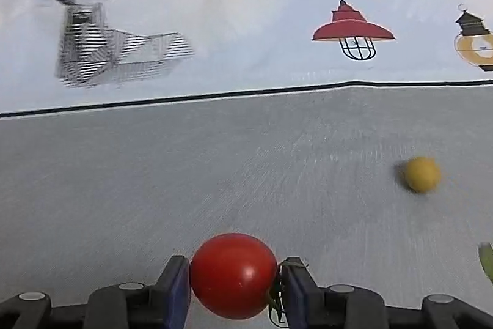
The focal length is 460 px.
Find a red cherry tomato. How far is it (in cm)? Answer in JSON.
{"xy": [231, 271], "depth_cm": 13.8}
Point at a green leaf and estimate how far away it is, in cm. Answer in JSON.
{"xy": [486, 255], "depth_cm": 29.1}
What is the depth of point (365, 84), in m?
0.379
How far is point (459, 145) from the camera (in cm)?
34.5
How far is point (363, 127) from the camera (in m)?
0.355
